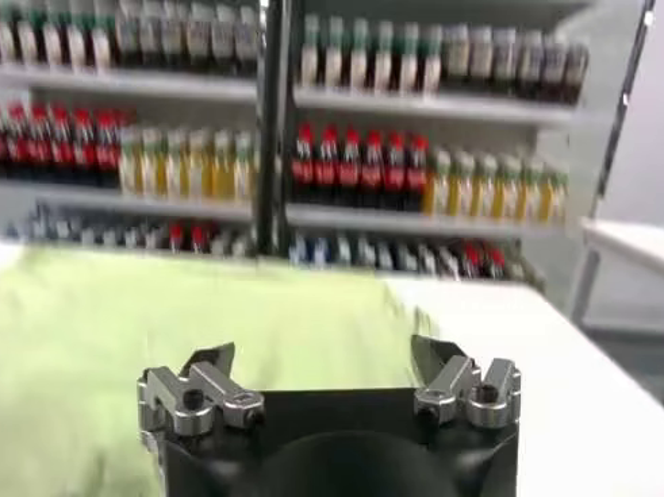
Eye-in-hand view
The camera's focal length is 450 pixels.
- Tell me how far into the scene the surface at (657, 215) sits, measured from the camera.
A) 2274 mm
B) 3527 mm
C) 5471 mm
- A) 2274 mm
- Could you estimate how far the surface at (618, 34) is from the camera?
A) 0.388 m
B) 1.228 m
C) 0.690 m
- B) 1.228 m
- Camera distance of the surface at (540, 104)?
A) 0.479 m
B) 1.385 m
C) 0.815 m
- B) 1.385 m
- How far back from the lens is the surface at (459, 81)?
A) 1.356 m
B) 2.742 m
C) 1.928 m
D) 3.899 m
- A) 1.356 m
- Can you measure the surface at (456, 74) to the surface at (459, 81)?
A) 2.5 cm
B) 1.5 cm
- A) 2.5 cm
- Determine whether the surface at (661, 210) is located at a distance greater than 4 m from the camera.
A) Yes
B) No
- B) No
